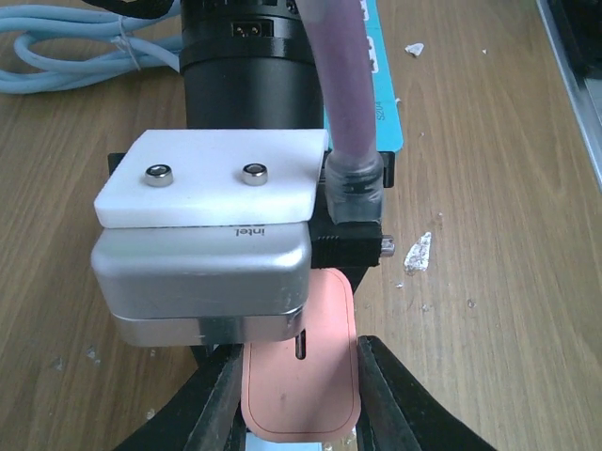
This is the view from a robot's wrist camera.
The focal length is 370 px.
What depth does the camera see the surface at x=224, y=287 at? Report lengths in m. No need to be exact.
0.07 meters.
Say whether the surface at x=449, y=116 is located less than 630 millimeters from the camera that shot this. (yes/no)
Yes.
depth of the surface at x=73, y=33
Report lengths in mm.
225 millimeters.
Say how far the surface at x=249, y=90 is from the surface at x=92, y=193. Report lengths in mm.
137 millimeters.
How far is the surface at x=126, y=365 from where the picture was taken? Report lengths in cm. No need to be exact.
18 centimeters.
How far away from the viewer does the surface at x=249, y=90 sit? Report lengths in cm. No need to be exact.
13 centimeters.
